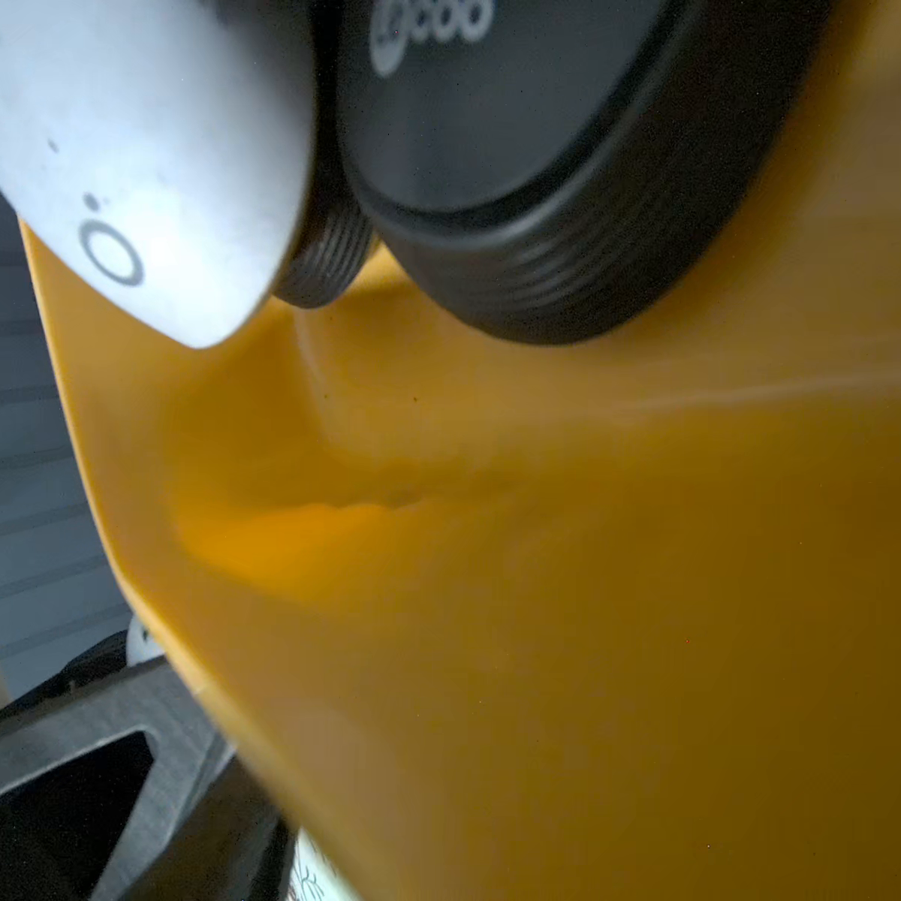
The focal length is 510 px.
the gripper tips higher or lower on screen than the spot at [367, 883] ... higher
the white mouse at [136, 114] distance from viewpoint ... 6.1 cm
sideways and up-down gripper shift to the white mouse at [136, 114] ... 3.5 cm left, then 9.4 cm up
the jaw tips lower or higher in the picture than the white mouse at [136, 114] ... lower
